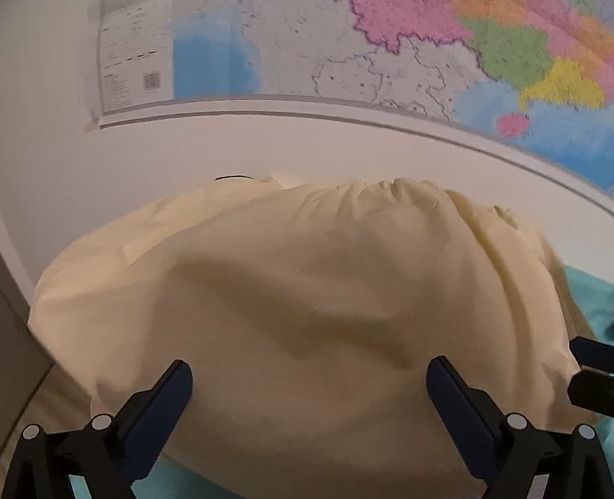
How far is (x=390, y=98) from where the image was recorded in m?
0.223

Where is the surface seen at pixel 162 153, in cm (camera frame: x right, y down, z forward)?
(-17.4, -12.0, 30.6)

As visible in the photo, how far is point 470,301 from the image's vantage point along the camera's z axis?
0.113 m

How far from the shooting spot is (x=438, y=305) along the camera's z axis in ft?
0.380

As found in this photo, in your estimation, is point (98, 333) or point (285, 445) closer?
point (285, 445)

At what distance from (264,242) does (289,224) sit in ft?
0.077

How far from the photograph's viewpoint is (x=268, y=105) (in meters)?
0.253

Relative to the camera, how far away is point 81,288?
15.7 centimetres

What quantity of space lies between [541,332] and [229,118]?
30.7 centimetres

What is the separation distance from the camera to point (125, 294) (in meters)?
0.153

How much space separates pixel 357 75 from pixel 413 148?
0.083m

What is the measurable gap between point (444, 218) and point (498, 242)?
35 mm

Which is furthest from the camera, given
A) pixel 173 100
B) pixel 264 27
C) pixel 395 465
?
pixel 173 100

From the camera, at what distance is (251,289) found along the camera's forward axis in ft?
0.453

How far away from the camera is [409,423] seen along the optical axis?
0.091m

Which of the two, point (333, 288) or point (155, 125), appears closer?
point (333, 288)

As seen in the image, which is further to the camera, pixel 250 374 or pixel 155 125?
pixel 155 125

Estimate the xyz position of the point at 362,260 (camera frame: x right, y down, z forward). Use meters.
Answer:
(0.027, 0.005, 0.141)

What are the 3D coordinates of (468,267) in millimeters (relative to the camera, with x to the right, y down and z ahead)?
(77, 7, 123)

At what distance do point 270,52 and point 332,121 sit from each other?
9.0cm

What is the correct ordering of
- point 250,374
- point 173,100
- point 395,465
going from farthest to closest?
point 173,100 > point 250,374 > point 395,465

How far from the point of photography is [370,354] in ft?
0.364

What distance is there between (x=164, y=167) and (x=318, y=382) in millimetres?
317
